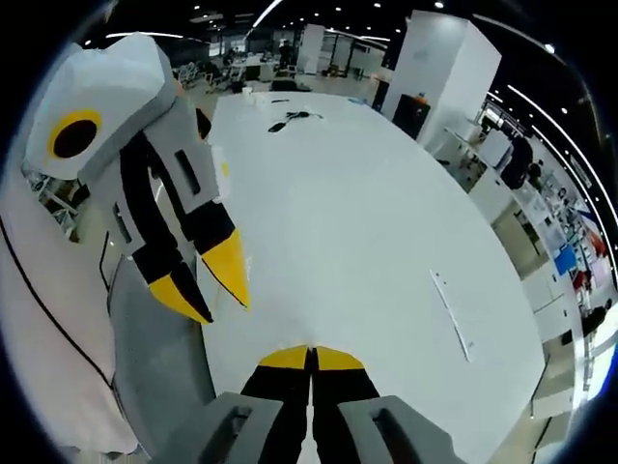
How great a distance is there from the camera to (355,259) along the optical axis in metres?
0.477

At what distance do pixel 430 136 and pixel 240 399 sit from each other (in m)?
2.933

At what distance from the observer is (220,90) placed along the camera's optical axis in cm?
342.4

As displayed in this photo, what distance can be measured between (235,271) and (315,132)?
35.73 inches

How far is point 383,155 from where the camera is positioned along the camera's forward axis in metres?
0.814

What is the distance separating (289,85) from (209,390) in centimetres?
507.6

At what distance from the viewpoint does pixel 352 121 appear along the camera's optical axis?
101.4cm

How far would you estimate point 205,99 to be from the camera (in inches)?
122.74

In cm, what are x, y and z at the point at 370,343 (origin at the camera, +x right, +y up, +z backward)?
(12.2, -19.4, -37.0)

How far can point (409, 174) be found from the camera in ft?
2.499

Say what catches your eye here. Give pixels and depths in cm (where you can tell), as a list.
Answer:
- thin strip (451, 315): 42.5 cm
- black cable (303, 115)

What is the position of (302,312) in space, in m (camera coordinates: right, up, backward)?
(-0.015, -0.127, -0.389)

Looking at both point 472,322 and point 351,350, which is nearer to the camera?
point 351,350

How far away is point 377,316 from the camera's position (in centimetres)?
40.4

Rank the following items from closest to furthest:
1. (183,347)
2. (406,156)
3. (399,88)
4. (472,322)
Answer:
(183,347)
(472,322)
(406,156)
(399,88)

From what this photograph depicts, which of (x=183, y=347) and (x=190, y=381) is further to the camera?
(x=183, y=347)

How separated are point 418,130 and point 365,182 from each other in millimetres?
2233

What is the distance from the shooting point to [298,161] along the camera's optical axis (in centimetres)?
66.8
